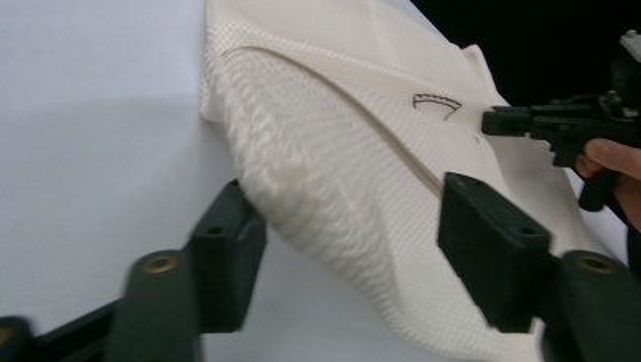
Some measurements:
1. Looking at this photo, would you say the spot at <469, 330> is nearer to the camera than the spot at <136, 0>? Reply YES or NO.
YES
2. Calculate the distance from the spot at <460, 227> to the spot at <136, 0>. In centimeters, please. Tell me briefly.
About 25.8 centimeters.
3. I'd like the distance from the camera to the spot at <539, 166>. In centimeters, please. Tell me briefly.
It's 35.6 centimeters away.
